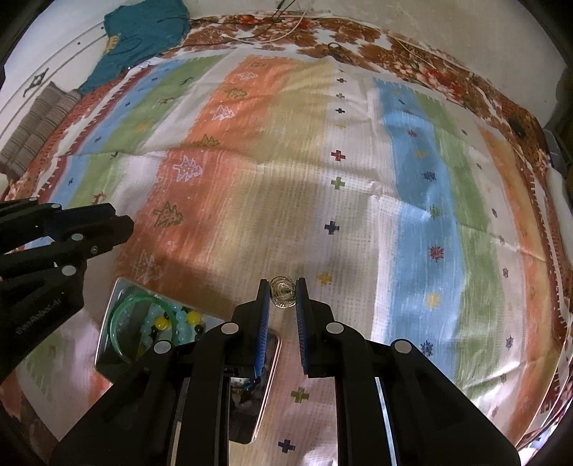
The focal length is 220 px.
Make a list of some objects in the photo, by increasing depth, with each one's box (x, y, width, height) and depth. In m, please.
green bangle: [109, 294, 68, 70], 0.139 m
yellow bead: [154, 316, 17, 15], 0.185 m
yellow bead: [187, 311, 15, 15], 0.190 m

